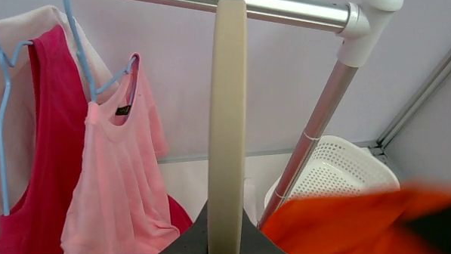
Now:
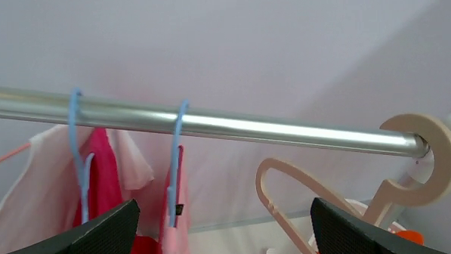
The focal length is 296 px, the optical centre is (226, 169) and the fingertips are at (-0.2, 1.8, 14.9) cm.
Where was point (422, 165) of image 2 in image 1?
[351, 45]
